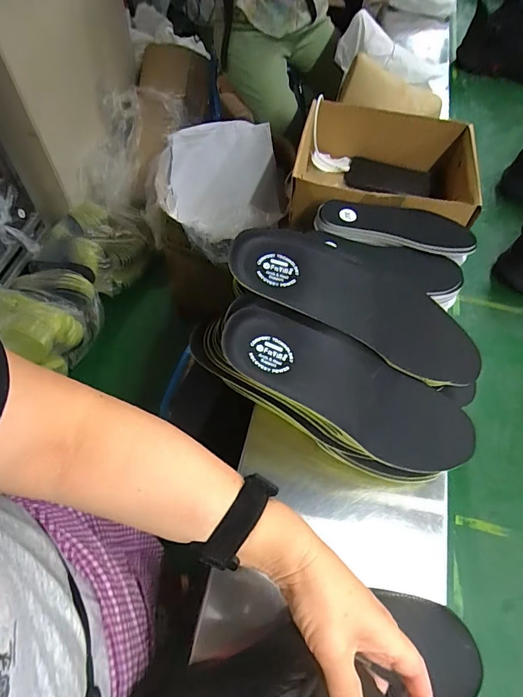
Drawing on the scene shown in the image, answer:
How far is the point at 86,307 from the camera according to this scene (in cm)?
128.7

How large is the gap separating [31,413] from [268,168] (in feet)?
4.010

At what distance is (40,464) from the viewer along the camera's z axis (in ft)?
0.778

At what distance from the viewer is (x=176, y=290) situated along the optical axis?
51.37 inches

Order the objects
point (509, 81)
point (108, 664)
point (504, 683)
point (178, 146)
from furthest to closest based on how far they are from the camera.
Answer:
point (178, 146) > point (509, 81) > point (504, 683) > point (108, 664)

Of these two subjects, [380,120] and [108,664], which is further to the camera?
[380,120]

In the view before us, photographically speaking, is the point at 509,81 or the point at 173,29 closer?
the point at 509,81

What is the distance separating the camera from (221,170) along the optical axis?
1.339 m

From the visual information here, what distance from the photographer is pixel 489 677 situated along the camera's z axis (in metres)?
0.405

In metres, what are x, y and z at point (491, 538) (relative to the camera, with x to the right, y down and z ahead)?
(0.262, 0.216, 0.467)

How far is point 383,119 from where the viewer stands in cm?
72.0

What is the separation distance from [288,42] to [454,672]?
1.593m

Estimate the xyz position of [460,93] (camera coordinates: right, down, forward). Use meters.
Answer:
(0.467, -0.600, 0.967)

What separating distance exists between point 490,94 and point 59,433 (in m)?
1.153

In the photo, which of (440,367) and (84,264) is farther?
(84,264)

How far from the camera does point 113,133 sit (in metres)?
1.424

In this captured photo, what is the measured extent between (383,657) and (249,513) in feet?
0.413

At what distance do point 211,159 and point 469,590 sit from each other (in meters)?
1.258

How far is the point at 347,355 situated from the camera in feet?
1.329

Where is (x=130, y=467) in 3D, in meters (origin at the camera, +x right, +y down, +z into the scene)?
(-0.085, 0.077, 0.267)

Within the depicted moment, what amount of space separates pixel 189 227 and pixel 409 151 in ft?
1.726

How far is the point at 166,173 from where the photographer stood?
4.008 feet

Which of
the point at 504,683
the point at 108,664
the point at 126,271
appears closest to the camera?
the point at 108,664
